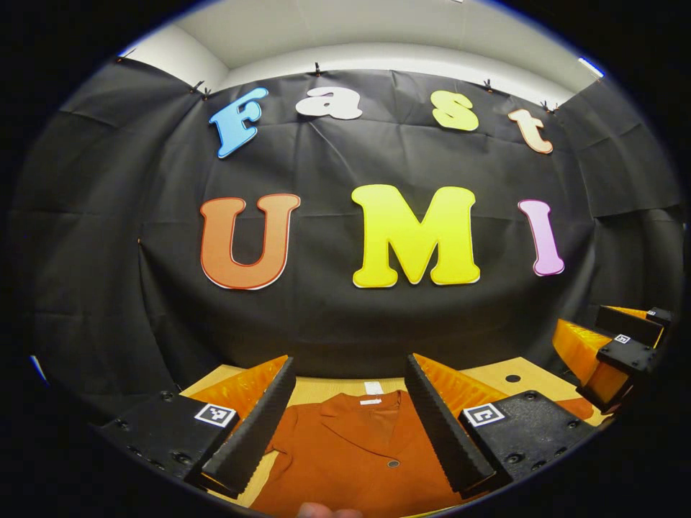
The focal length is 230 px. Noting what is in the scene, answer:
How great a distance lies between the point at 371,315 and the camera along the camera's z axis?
1.727ft

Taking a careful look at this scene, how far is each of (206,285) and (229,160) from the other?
1.282 feet

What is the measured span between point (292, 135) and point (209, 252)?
0.406 meters

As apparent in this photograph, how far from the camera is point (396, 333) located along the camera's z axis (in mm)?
531

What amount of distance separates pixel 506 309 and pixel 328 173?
62.6 cm

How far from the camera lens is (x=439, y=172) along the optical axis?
0.532 metres

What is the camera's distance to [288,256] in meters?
0.524

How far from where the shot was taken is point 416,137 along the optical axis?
53.7cm

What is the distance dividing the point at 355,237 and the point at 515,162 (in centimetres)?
61.7

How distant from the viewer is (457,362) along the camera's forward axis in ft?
1.736

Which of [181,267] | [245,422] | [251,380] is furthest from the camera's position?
[181,267]

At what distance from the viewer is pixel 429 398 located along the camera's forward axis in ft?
0.283

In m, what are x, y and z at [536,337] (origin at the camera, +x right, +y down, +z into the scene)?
(0.600, 0.279, 0.499)

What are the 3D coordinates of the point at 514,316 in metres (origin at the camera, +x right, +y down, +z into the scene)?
(0.478, 0.184, 0.507)

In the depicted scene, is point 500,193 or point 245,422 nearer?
point 245,422

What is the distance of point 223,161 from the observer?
0.527m

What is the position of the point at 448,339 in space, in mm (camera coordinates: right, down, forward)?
(273, 245, 534)

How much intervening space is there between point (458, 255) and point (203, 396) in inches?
22.45

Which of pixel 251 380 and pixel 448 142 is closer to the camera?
pixel 251 380

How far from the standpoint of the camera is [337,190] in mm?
526

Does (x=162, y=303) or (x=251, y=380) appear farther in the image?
(x=162, y=303)

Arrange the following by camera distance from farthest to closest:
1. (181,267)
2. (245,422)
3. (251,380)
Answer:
(181,267)
(251,380)
(245,422)

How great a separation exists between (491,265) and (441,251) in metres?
0.164
